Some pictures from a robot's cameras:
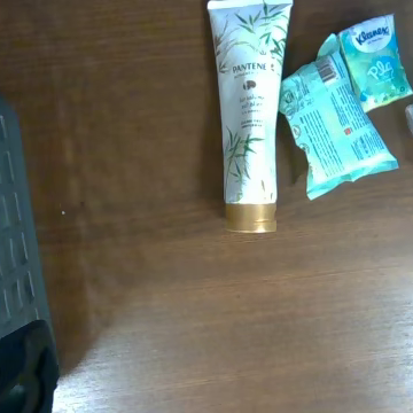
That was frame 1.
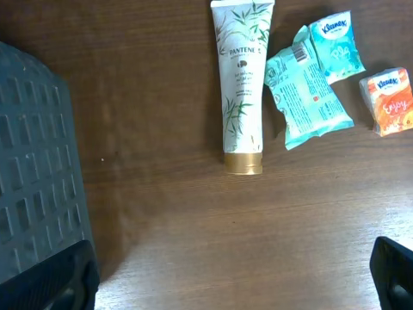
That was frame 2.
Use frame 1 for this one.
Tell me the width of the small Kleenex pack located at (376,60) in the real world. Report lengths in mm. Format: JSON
{"value_mm": 44}

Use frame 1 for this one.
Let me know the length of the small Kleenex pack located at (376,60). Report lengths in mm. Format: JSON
{"value_mm": 72}

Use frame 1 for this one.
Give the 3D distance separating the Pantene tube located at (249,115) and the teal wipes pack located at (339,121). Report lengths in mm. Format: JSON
{"value_mm": 78}

